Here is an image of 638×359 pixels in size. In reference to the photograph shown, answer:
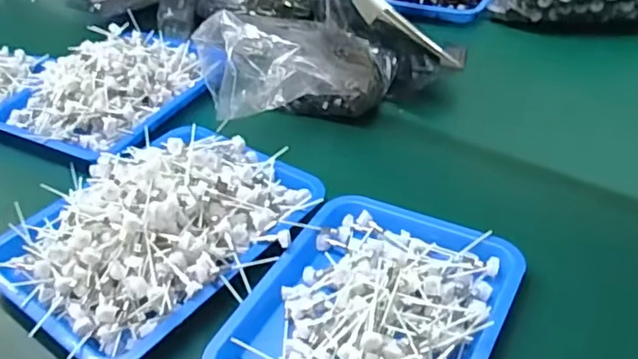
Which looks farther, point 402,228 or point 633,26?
point 633,26

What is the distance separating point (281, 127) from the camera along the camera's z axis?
872 millimetres

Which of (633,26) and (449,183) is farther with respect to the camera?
(633,26)

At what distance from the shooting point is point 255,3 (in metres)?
1.07

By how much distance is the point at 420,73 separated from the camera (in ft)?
3.07

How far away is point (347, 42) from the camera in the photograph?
0.92 m

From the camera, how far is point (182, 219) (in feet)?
2.12

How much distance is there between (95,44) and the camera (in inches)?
37.07

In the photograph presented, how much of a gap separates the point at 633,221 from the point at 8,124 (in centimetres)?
88.6

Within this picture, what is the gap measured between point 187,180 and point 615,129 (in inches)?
37.44

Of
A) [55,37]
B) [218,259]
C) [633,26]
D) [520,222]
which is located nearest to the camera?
[218,259]

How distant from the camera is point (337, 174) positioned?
826 millimetres

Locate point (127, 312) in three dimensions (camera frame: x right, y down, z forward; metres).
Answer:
(-0.186, 0.129, 0.568)

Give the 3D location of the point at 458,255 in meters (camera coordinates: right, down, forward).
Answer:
(0.144, 0.079, 0.621)

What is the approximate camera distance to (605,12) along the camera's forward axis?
3.363ft

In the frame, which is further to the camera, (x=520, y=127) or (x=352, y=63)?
(x=520, y=127)

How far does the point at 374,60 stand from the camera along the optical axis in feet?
2.97

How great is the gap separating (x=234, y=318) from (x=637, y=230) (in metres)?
0.51

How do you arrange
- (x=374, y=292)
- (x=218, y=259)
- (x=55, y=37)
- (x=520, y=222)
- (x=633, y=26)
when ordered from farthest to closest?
(x=55, y=37) > (x=633, y=26) > (x=520, y=222) > (x=218, y=259) > (x=374, y=292)

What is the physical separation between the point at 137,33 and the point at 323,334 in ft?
2.21

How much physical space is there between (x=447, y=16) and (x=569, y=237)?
524mm

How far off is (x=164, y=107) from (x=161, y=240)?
0.34 meters

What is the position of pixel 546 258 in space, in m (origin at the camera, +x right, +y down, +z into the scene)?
(0.297, 0.104, 0.794)
